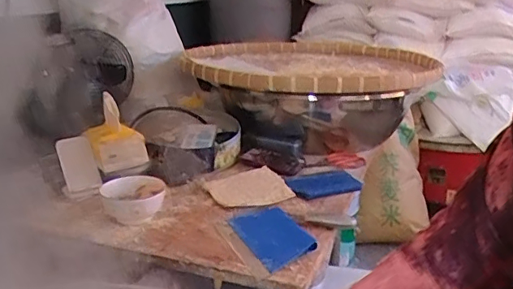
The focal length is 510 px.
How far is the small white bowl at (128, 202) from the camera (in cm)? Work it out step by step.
Edges: (99, 194), (165, 194)
Physical span ≈ 12.7 cm
Span in the image = 165 - 99 = 66 px
Distance = focal length × physical span / span in the image = 510 × 12.7 / 66 = 98.1 cm
